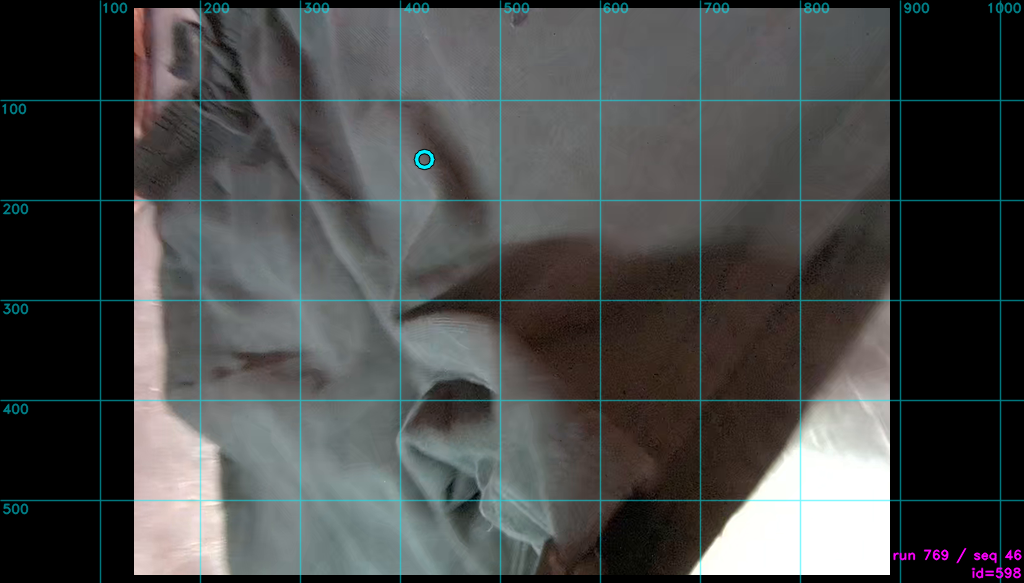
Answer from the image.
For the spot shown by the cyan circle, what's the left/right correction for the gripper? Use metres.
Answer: 0.058 m to the left
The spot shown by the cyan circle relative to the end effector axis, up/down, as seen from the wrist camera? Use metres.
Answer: 0.066 m up
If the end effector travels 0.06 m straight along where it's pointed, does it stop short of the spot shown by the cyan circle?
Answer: yes
